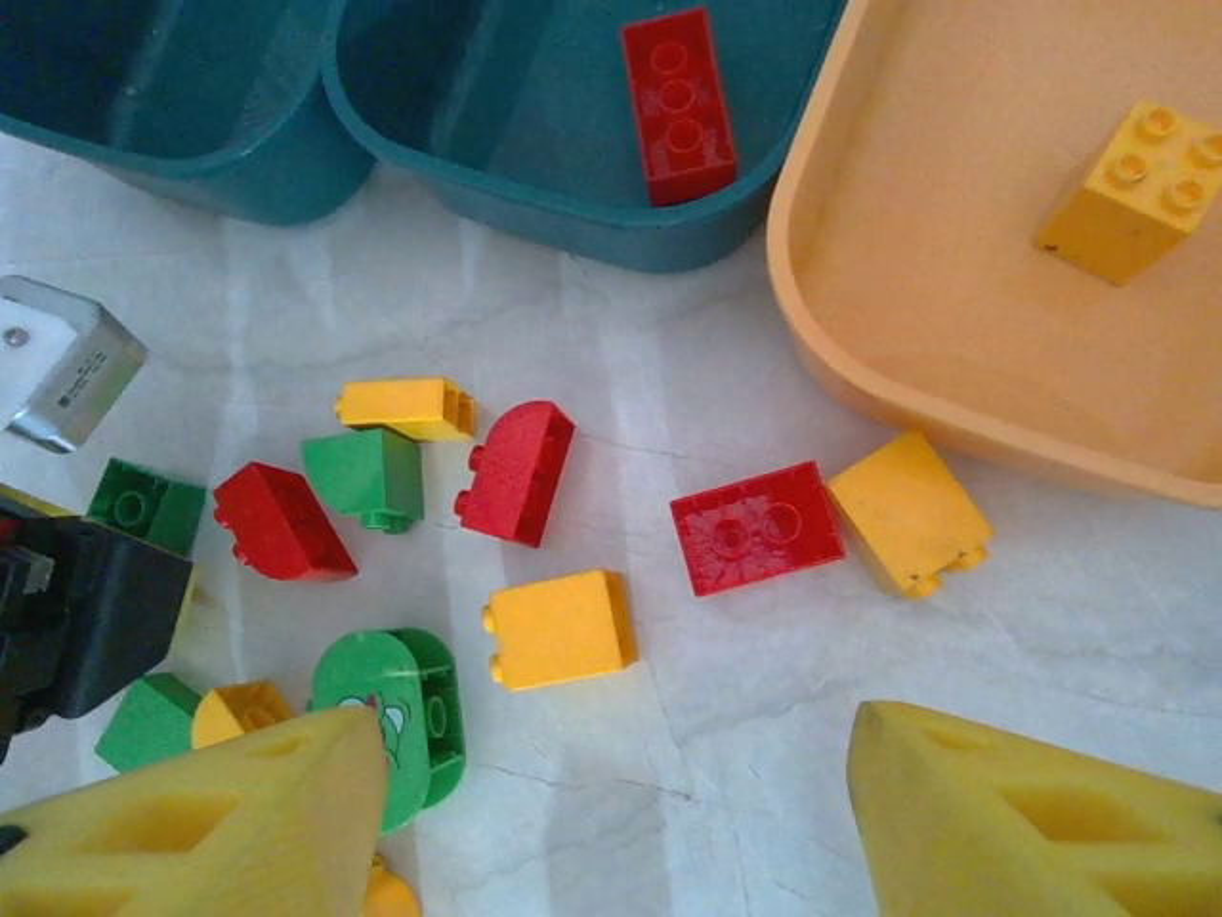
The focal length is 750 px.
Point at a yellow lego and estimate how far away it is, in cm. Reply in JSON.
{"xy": [1142, 199], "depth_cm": 21.4}
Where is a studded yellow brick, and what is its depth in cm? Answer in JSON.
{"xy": [422, 409], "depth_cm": 25.6}
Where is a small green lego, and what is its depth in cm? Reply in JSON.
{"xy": [363, 472], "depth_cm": 25.5}
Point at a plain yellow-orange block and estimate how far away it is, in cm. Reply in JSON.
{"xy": [562, 629], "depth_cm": 23.2}
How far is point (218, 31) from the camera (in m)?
0.345
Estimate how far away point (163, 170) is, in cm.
25.5
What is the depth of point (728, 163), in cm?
25.3
